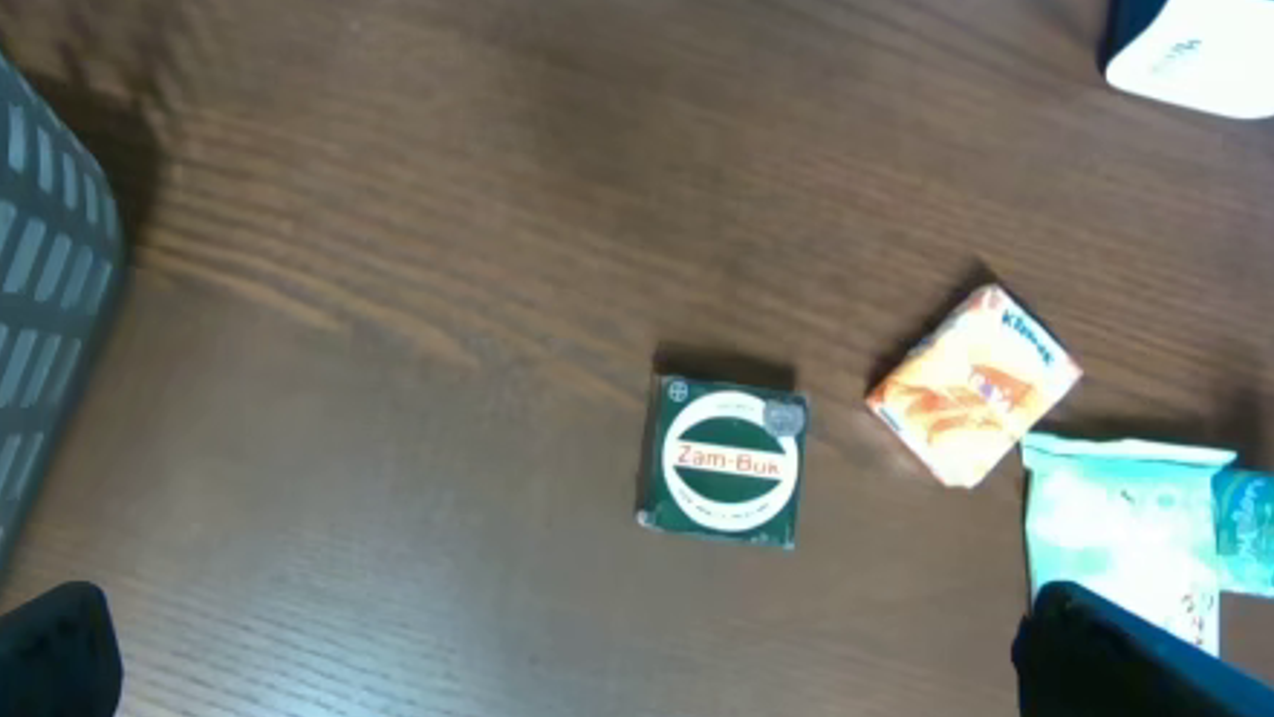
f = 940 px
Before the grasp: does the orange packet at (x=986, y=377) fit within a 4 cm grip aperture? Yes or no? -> No
